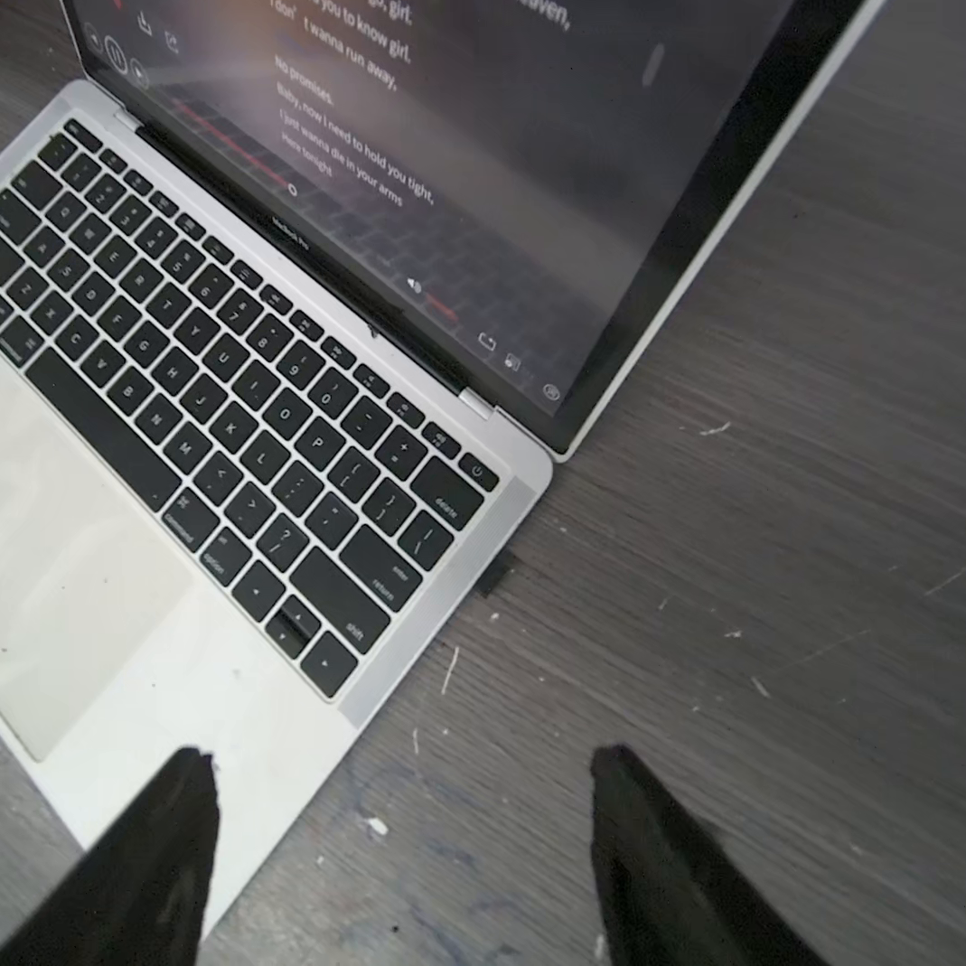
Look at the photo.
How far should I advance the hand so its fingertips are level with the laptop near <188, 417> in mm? 173 mm.
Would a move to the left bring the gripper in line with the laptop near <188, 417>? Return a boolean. True
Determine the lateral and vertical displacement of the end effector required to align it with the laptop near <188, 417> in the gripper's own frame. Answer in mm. Left 99 mm, down 25 mm.
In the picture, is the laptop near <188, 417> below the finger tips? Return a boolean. False.
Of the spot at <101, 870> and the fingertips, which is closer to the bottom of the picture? The spot at <101, 870>.
